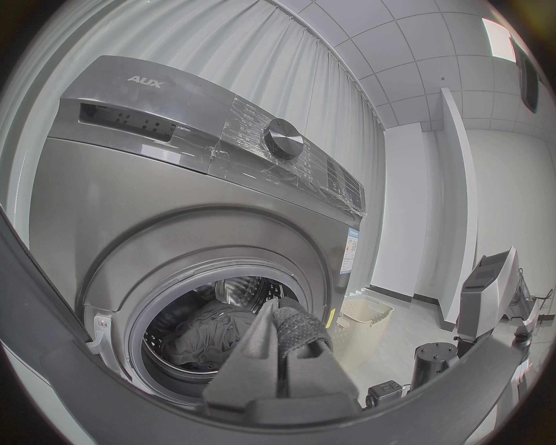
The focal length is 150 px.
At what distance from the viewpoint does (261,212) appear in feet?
0.631

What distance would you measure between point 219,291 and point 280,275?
1.039 ft

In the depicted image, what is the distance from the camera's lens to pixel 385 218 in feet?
7.167

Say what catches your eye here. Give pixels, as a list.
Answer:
- dark fabric (299, 328)

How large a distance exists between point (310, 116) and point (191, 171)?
121.6 cm

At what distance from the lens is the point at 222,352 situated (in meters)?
0.263

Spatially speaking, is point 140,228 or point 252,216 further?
point 252,216

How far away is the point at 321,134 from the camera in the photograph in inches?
42.75

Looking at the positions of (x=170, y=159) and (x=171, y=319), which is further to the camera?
(x=171, y=319)

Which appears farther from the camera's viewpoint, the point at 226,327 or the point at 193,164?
the point at 226,327

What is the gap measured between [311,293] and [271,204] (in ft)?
0.658

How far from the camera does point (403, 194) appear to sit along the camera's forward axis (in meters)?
2.001

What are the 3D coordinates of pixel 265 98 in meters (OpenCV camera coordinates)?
(-0.072, -0.766, 0.765)

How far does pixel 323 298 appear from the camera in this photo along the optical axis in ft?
0.999

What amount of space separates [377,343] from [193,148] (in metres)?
1.145

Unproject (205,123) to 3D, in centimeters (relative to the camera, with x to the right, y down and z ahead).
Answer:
(-7.5, -10.4, 13.1)

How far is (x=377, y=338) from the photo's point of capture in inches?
23.86

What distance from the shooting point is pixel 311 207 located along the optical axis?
239 mm
